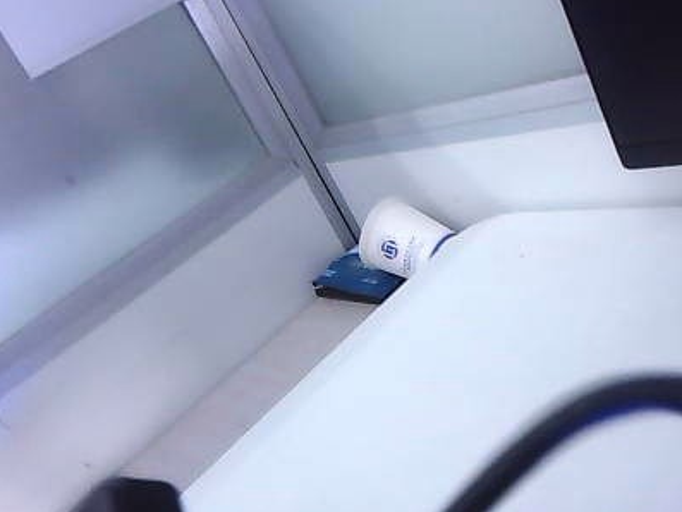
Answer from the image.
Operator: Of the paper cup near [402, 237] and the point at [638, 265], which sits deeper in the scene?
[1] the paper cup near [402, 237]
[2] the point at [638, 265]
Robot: [1]
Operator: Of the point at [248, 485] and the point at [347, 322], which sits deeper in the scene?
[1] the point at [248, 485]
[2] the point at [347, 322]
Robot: [2]
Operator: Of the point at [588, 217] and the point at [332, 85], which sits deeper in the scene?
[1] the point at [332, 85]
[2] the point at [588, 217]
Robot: [1]
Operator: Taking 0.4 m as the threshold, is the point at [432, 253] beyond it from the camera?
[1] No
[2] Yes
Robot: [2]
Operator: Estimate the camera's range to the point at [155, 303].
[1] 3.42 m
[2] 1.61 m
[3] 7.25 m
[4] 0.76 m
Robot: [4]
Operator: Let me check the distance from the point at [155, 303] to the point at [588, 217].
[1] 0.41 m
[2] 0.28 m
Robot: [1]
